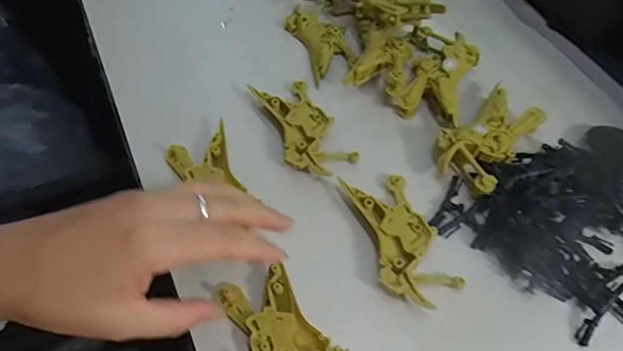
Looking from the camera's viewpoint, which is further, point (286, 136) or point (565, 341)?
point (286, 136)

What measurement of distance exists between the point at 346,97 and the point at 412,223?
127mm

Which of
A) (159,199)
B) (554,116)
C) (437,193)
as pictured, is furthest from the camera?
(554,116)

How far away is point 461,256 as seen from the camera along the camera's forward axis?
0.331 m

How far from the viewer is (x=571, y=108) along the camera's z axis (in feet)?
1.340

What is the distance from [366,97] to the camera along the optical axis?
1.350ft

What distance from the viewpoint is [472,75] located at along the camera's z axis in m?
0.425

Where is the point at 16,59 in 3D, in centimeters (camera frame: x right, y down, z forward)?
(-45.1, -17.7, 75.5)

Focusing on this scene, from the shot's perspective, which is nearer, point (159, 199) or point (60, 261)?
point (60, 261)

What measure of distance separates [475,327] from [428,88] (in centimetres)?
19.1

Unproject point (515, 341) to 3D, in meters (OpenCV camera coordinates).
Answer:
(0.127, 0.103, 0.306)

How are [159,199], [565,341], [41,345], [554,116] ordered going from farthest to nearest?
[41,345]
[554,116]
[565,341]
[159,199]

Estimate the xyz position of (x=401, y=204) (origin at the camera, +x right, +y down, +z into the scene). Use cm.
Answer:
(6.2, 2.0, 34.3)

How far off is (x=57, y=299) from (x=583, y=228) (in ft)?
1.050

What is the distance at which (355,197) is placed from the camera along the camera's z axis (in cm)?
34.5

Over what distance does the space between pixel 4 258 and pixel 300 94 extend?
0.820 feet

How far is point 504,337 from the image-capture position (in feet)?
1.008

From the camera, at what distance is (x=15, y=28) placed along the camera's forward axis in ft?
2.491

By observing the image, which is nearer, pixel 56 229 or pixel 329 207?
pixel 56 229

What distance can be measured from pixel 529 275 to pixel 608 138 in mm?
139

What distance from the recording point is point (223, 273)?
32.0 centimetres

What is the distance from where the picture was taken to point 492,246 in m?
0.333

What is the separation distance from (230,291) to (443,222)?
152mm
